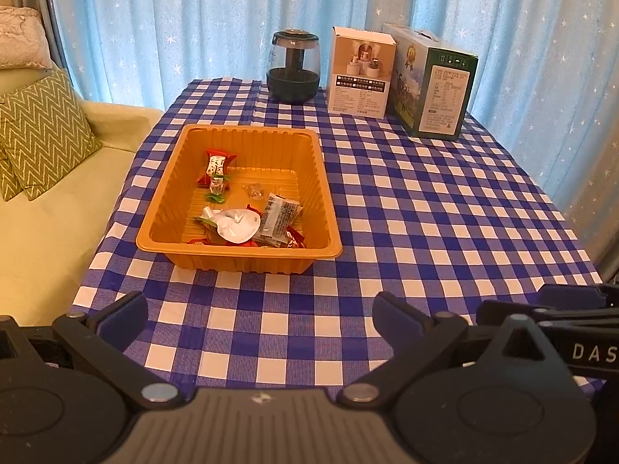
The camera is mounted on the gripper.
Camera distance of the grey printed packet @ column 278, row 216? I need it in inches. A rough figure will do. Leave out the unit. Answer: 17
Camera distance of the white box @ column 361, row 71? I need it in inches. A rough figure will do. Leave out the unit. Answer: 27
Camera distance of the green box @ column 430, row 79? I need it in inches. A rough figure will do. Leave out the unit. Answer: 23
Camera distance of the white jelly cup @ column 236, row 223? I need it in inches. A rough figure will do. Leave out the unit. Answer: 16
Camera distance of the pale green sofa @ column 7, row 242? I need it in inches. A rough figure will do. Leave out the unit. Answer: 33
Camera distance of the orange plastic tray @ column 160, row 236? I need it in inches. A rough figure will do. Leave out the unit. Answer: 15
